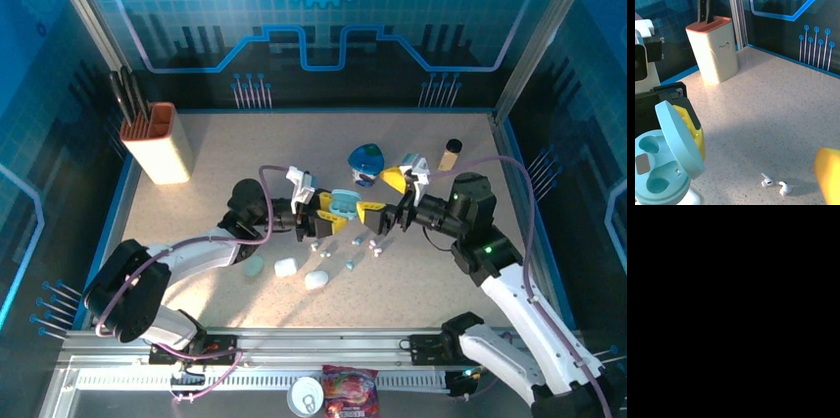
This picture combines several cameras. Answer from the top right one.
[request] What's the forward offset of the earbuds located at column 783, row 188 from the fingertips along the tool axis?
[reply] About 17.8 centimetres.
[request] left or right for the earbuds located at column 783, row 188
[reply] Right.
